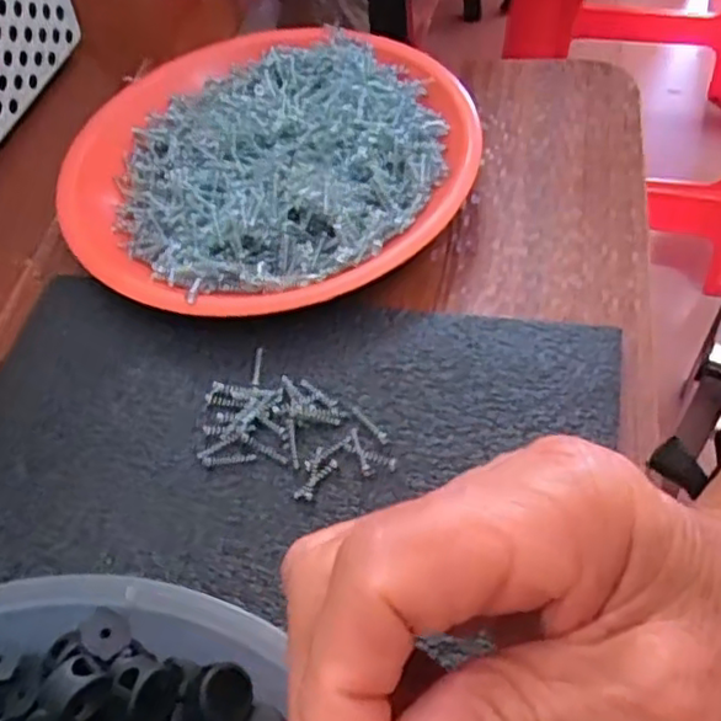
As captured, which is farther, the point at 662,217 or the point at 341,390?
the point at 662,217

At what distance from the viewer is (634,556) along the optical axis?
5.40 inches

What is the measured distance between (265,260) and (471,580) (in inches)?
8.61

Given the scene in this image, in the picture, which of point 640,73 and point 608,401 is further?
point 640,73

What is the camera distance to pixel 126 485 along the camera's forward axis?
0.930ft

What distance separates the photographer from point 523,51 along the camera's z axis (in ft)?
2.97

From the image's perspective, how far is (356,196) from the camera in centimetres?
33.4

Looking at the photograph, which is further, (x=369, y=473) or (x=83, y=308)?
(x=83, y=308)

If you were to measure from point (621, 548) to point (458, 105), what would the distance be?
277mm

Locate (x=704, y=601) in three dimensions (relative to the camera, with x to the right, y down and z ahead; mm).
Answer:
(63, 44, 138)

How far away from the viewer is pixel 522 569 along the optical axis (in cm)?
13.3

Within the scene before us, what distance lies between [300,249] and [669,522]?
0.22 metres

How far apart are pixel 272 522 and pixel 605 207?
20.9cm

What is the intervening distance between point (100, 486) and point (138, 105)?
0.22 m

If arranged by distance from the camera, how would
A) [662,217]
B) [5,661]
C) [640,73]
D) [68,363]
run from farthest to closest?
[640,73]
[662,217]
[68,363]
[5,661]

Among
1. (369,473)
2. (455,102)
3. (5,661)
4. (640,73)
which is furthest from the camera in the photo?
(640,73)

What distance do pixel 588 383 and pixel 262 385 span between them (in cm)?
12.4

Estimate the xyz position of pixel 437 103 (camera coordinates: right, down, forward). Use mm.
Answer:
(37, -125, 369)

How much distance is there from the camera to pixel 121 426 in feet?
0.98

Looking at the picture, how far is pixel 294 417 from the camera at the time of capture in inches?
11.28

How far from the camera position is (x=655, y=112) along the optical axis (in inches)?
47.74

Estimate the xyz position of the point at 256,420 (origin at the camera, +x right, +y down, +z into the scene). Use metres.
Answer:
(-0.040, 0.023, 0.288)

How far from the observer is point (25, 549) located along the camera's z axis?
0.892 ft
